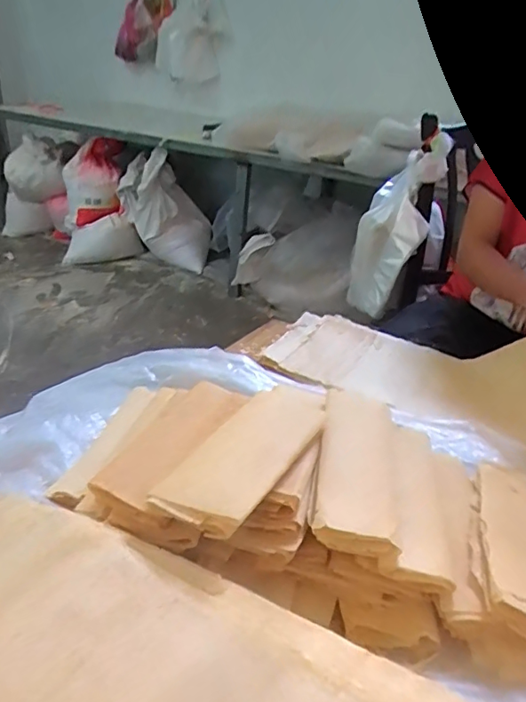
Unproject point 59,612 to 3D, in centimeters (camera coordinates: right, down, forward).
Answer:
(-18.5, 23.7, 47.5)

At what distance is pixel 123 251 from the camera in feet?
9.057

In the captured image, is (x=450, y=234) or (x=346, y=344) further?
(x=450, y=234)

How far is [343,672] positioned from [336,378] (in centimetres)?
62.4

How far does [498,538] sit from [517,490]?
0.131 meters

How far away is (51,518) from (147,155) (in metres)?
2.171

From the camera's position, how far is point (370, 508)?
2.016 ft

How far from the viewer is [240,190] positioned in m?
2.287

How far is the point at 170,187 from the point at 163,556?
222.2 cm

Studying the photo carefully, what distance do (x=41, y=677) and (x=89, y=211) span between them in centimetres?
250.0

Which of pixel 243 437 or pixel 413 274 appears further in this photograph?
pixel 413 274

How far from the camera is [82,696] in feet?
1.374

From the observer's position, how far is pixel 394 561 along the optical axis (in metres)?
0.583

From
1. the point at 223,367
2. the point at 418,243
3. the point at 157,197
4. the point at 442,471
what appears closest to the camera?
the point at 442,471

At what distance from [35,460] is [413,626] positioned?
547mm

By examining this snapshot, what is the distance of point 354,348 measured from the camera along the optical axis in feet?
3.704

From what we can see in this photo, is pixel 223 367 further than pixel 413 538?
Yes

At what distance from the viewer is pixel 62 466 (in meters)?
0.769

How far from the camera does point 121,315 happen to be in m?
2.259

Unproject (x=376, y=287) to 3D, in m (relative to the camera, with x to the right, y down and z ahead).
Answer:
(0.319, -0.179, 1.480)

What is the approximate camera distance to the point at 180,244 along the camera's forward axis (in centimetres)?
269.0

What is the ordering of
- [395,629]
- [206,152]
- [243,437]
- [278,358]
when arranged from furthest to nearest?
[206,152] > [278,358] > [243,437] > [395,629]

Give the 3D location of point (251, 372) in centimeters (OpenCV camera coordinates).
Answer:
(-2.2, 4.0, 97.0)
